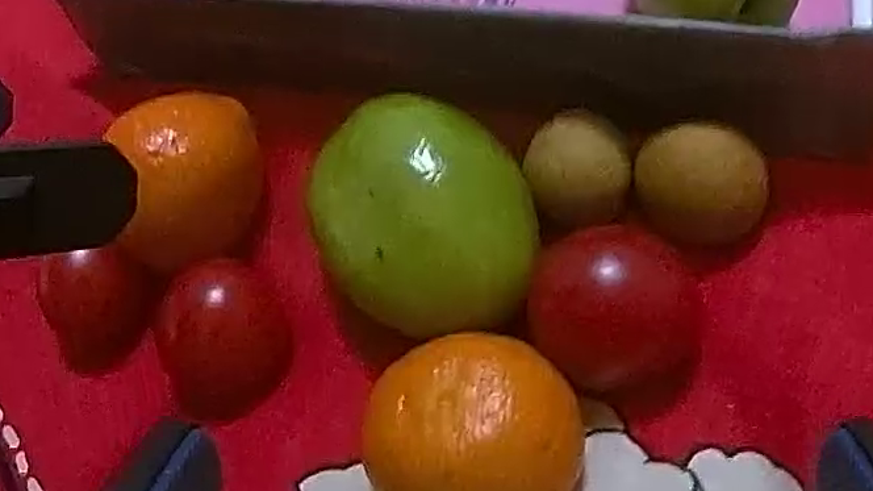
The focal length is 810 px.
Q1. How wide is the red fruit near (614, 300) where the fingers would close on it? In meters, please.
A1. Approximately 0.031 meters.

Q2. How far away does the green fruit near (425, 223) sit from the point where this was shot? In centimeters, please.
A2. Approximately 14.3 centimeters.

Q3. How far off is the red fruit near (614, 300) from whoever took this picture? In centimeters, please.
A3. Approximately 13.9 centimeters.

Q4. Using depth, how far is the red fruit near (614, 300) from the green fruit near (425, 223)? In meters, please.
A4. Approximately 0.036 meters.

